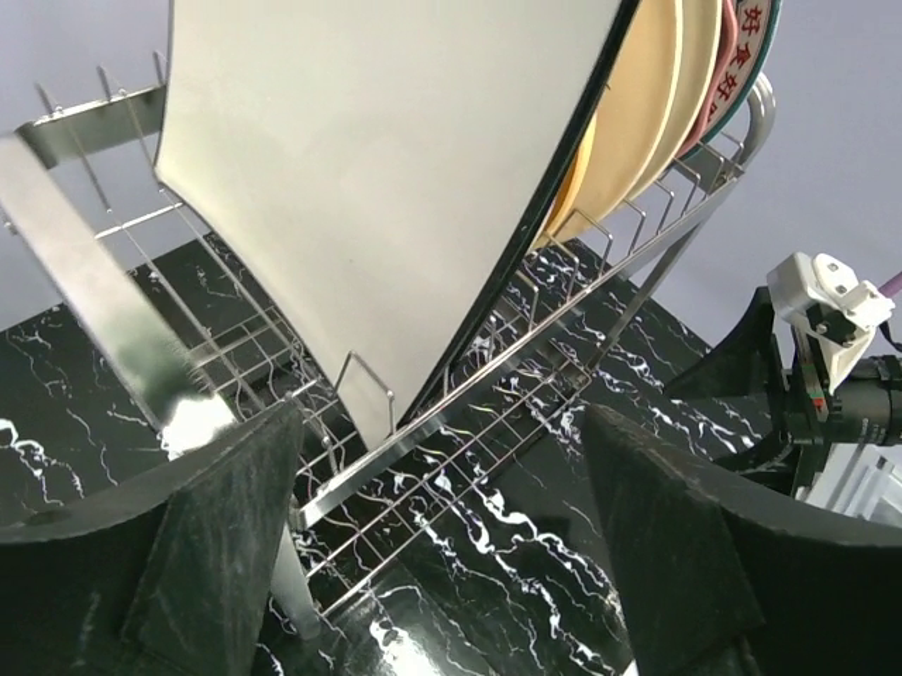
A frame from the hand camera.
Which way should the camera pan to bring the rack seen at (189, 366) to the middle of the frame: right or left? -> left
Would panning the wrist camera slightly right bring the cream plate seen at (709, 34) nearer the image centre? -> yes
